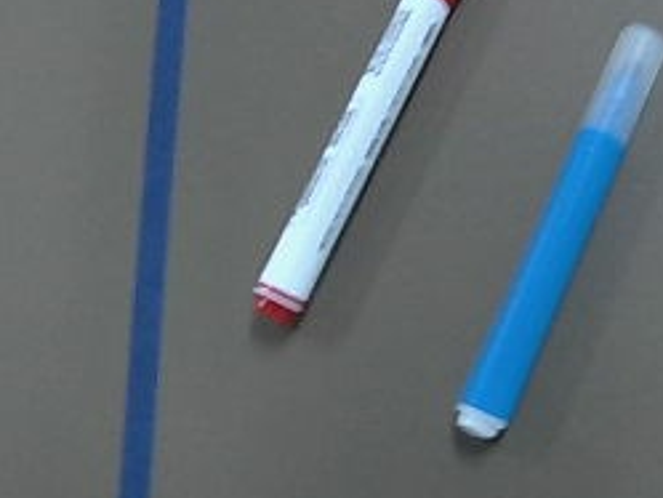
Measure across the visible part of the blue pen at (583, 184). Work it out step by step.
Real size ~ 13.4 cm
Edges: (474, 435), (652, 27)
Size in pixels = sqrt((652 - 474)**2 + (435 - 27)**2) = 445 px
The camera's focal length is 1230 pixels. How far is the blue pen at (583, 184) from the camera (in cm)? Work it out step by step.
Depth = focal length * real size / size in pixels = 1230 * 13.4 / 445 = 37.0 cm
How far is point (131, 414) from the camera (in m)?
0.382
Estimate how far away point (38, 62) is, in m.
0.414
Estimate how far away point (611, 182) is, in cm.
37.0
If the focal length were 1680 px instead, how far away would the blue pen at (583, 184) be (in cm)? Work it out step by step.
Depth = focal length * real size / size in pixels = 1680 * 13.4 / 445 = 50.6 cm
